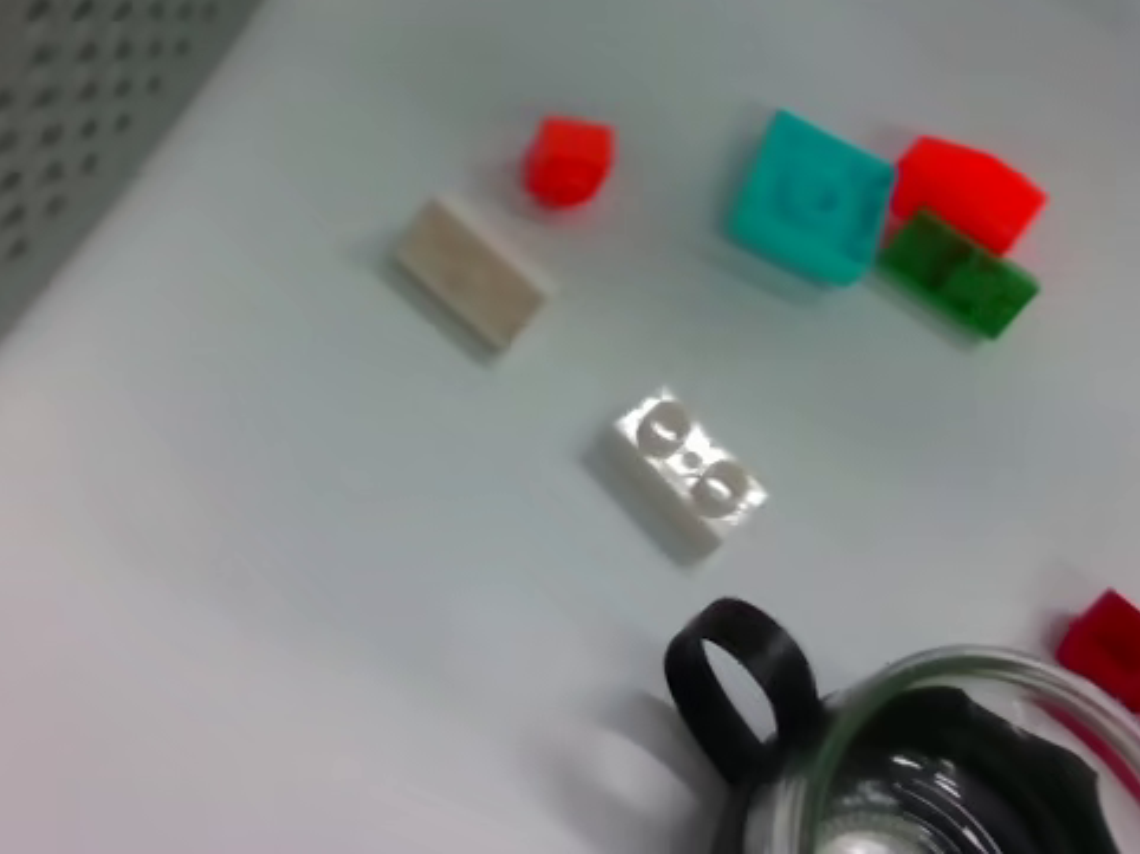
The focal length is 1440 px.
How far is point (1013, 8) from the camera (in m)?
0.386
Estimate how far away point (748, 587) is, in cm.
28.6
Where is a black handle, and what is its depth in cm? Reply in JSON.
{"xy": [729, 623], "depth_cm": 24.6}
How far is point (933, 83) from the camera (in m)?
0.365
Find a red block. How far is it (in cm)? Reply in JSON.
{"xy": [970, 190], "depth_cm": 32.9}
